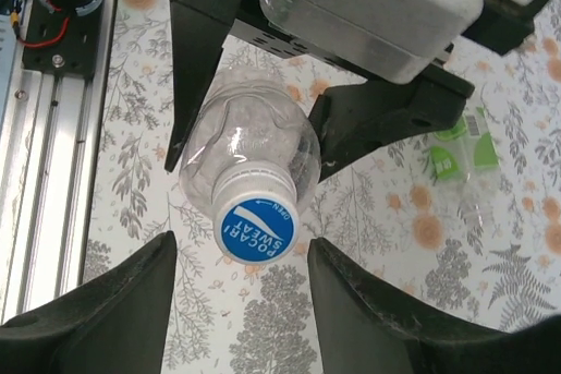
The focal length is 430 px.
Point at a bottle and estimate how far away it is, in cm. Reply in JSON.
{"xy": [249, 164], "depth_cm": 15.5}
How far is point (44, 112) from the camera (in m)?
0.433
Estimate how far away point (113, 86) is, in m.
0.459
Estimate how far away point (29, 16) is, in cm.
44.6
